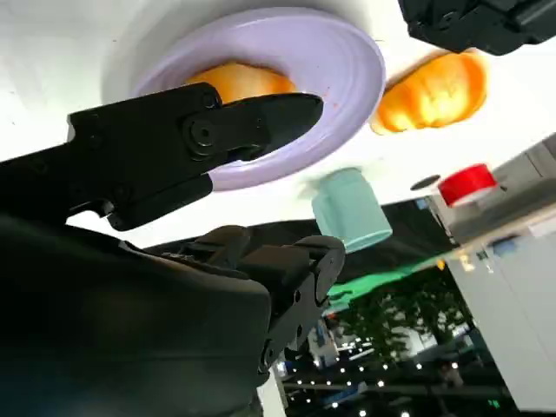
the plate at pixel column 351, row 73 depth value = 25.4 centimetres
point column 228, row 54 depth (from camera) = 19.7 centimetres
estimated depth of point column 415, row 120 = 29.7 centimetres
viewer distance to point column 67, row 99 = 20.4 centimetres
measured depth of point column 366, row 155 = 43.2 centimetres
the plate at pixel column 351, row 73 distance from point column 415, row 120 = 8.2 centimetres
